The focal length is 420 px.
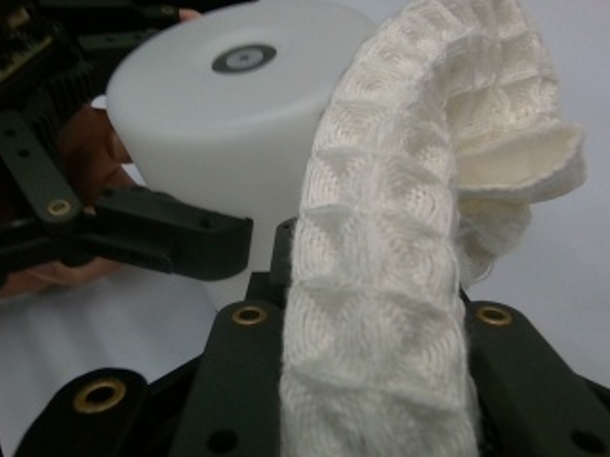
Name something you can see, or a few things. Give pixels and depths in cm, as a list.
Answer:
- folded white waffle-weave cloth (387, 286): 6.1 cm

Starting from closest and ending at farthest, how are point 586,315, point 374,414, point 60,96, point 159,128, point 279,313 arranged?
1. point 374,414
2. point 279,313
3. point 159,128
4. point 60,96
5. point 586,315

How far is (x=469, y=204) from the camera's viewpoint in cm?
10.0

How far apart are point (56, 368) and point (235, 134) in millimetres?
181

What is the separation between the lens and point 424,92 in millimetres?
76

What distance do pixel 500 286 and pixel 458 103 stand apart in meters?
0.124

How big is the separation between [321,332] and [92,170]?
15.3 centimetres

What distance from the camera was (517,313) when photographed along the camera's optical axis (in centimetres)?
7.9

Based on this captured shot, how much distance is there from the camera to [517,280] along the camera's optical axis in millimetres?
189

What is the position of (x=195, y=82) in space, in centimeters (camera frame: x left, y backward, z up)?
(3.1, -11.8, 4.2)

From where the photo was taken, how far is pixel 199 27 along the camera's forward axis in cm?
14.2

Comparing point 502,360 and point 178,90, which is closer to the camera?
point 502,360

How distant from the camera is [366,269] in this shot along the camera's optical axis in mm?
63

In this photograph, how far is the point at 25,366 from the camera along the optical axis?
0.216 m

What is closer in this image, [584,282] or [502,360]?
[502,360]

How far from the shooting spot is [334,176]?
71mm

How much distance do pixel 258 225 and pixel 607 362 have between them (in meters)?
0.148

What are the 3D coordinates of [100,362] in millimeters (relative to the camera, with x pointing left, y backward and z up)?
(102, -208, -67)
